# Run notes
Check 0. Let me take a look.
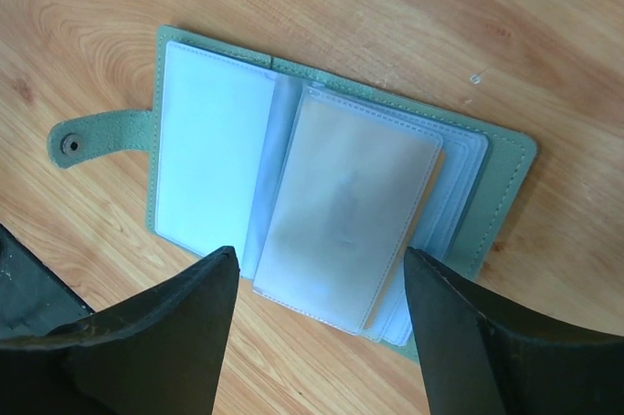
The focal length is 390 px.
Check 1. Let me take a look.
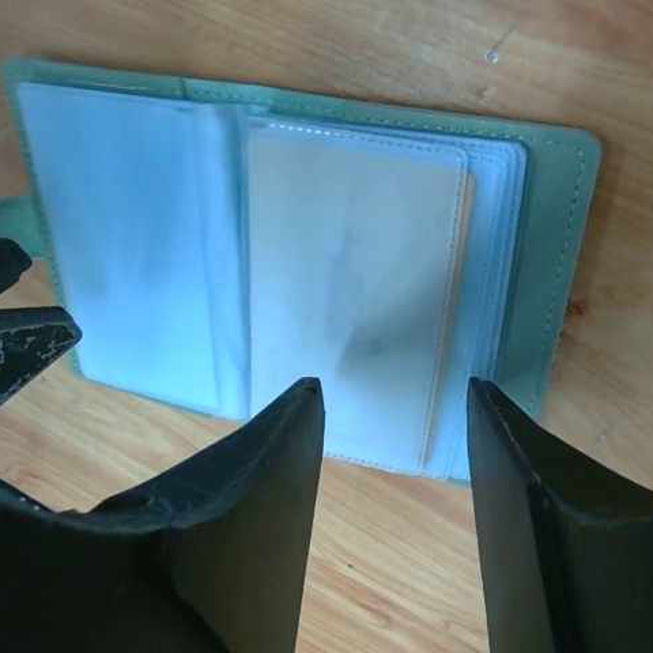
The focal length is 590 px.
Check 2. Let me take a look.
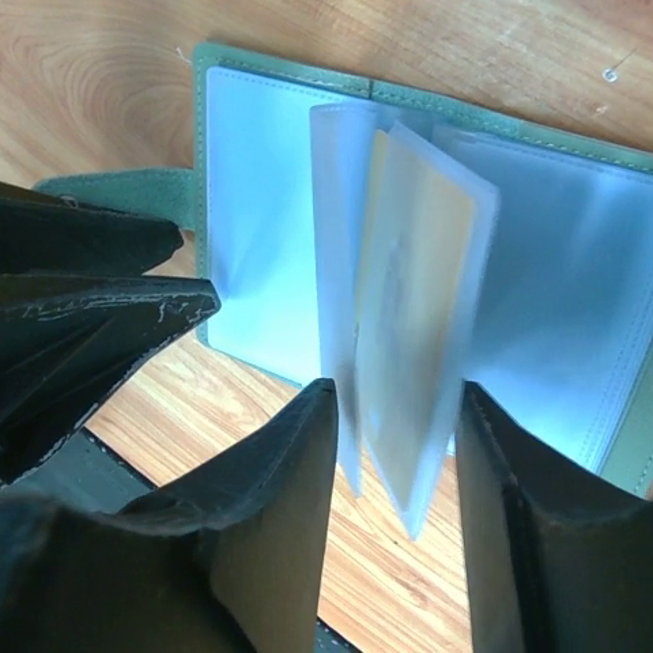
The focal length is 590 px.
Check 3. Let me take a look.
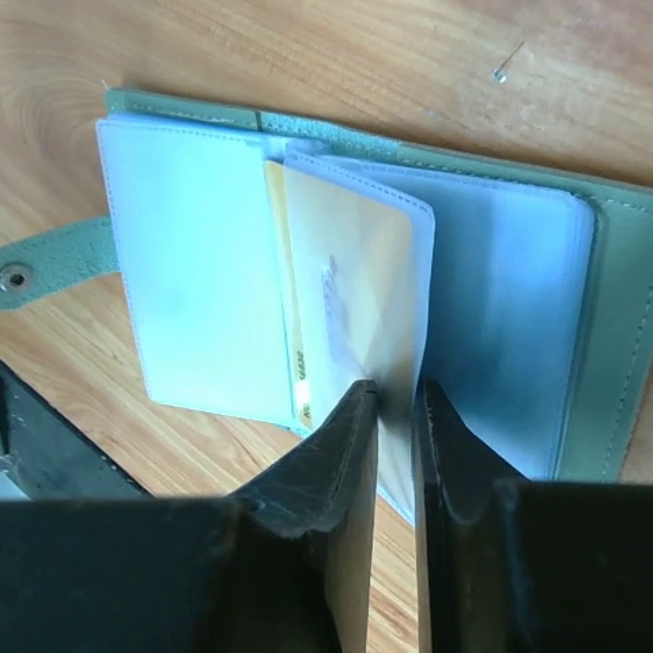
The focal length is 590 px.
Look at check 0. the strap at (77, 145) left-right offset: Left: 10.2 centimetres
